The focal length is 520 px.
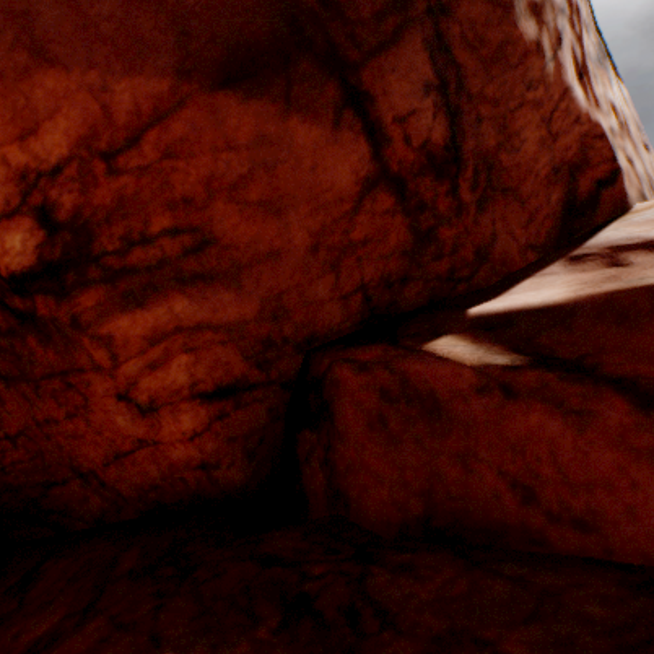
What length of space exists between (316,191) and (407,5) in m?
1.86

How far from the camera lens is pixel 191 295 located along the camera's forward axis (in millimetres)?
4951

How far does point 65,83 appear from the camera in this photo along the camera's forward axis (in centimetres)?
444

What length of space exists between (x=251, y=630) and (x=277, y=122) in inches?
166

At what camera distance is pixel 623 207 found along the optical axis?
23.6 feet

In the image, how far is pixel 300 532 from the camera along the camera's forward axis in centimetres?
467

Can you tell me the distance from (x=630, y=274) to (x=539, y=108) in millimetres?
2655

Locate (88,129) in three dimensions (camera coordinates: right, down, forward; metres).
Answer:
(-2.04, -1.68, 4.46)

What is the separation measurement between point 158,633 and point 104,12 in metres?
5.08

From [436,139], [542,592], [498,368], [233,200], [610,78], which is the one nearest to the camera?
[542,592]

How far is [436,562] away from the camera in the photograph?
12.7 ft

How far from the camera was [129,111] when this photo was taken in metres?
4.53

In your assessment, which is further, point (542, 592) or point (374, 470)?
point (374, 470)

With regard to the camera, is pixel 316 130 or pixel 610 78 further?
pixel 610 78

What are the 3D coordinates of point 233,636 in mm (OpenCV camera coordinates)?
(-672, 2215, 3577)

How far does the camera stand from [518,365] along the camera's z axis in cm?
441

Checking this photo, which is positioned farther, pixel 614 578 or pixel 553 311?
pixel 553 311

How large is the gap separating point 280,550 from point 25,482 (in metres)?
3.68

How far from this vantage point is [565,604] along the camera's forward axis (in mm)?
3231

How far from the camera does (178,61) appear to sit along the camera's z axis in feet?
15.2

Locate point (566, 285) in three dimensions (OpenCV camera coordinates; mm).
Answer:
(2396, -401, 5362)

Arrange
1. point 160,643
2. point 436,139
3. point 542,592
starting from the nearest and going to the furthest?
point 542,592 → point 160,643 → point 436,139

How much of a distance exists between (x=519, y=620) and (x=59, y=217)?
4762mm
